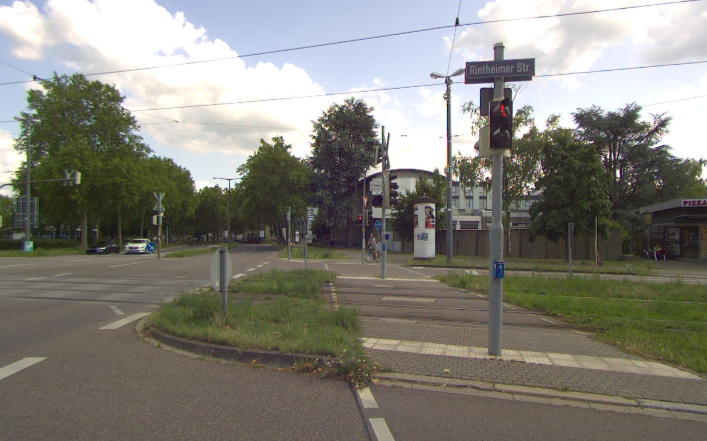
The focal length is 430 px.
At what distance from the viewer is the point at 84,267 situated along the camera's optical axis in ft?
56.2

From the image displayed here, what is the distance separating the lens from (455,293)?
35.4 ft

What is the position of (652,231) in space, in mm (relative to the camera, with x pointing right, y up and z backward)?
(21265, -789, -31246)

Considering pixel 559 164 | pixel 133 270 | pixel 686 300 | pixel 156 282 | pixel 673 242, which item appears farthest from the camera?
pixel 673 242

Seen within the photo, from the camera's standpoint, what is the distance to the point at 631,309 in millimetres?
8634

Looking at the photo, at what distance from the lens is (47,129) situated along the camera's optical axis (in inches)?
1665

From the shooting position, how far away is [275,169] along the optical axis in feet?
161

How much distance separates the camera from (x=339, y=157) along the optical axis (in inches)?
2087

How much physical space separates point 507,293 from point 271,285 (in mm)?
6025

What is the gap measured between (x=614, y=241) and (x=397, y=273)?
23.1 m

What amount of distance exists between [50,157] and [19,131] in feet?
29.4

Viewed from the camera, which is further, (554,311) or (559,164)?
(559,164)

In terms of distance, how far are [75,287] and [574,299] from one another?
1208 cm

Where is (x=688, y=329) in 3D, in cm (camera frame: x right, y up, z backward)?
(476, -149, -622)

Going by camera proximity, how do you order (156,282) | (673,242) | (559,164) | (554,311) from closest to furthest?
(554,311) < (156,282) < (559,164) < (673,242)

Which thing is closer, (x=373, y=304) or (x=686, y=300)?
(x=373, y=304)

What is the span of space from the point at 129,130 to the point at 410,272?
4403 centimetres

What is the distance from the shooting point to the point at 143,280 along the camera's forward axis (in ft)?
42.9

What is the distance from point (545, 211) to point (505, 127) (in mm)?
25810

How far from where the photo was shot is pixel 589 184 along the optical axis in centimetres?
2683

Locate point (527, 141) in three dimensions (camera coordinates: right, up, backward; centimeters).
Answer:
(1234, 540, -3102)

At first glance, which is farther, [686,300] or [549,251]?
[549,251]

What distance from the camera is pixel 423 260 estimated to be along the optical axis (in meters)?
24.2
